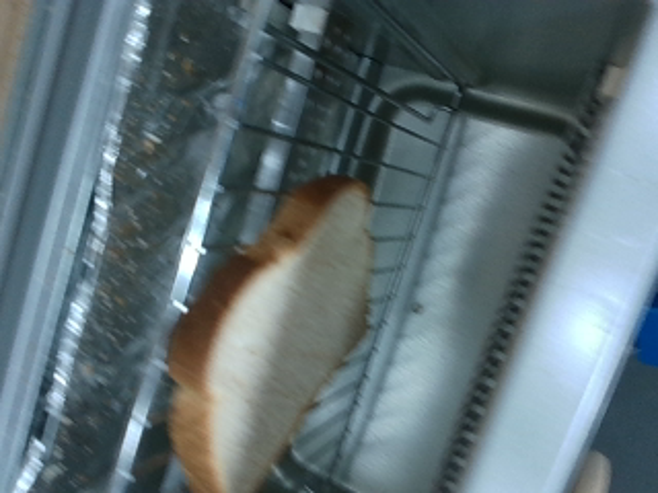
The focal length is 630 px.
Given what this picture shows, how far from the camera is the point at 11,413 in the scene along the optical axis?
20.3cm

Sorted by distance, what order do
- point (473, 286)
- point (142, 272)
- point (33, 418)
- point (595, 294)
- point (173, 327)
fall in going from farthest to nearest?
point (473, 286)
point (142, 272)
point (33, 418)
point (173, 327)
point (595, 294)

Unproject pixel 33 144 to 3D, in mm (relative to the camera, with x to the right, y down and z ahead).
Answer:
(-90, -29, 188)

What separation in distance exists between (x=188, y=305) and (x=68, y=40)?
8.4 cm

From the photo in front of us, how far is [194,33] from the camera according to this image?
0.237 meters

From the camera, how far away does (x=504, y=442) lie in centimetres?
16.2

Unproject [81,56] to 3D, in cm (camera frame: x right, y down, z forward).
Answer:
(-7.4, -5.4, 18.3)

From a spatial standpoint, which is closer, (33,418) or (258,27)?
(258,27)

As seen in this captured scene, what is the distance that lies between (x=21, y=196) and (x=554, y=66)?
205mm

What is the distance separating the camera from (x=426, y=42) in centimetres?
26.6

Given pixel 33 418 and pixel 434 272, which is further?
pixel 434 272

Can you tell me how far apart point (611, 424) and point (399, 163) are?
0.835 ft

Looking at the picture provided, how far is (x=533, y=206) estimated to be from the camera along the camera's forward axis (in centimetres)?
36.2

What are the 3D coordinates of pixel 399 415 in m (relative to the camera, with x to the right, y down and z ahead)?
(0.039, 0.109, 0.397)

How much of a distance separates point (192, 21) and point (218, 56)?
0.023 m

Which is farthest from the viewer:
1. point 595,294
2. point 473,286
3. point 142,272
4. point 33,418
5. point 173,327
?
point 473,286

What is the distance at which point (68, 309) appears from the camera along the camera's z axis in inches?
7.92

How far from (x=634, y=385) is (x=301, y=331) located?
1.087ft

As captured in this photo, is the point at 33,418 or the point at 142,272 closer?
the point at 33,418

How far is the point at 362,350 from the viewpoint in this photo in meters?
0.387

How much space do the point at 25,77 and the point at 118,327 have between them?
0.116 meters

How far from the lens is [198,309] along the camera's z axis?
6.92 inches

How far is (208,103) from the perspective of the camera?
10.18 inches
